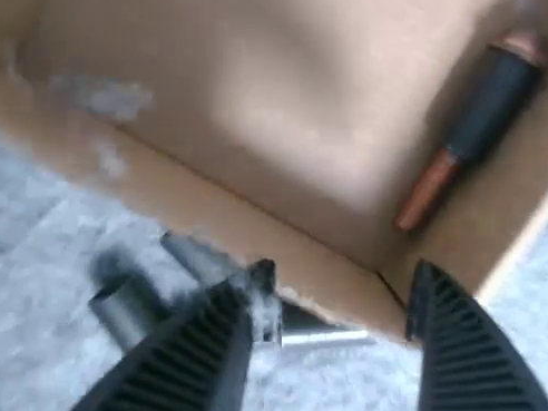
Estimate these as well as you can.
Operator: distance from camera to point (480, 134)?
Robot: From the lens, point (480, 134) is about 158mm away.
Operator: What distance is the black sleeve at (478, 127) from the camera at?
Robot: From the lens, the black sleeve at (478, 127) is about 157mm away.
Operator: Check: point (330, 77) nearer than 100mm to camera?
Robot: no
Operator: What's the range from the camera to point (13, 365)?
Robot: The distance from the camera to point (13, 365) is 190mm.
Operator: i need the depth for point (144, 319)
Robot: The camera sees point (144, 319) at a depth of 174mm.
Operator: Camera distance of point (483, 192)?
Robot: Point (483, 192) is at a depth of 155mm.
